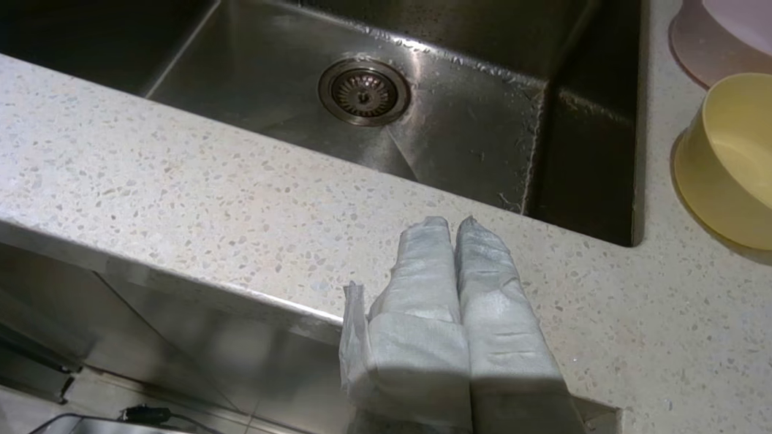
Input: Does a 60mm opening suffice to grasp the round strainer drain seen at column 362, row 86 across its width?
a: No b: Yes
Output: a
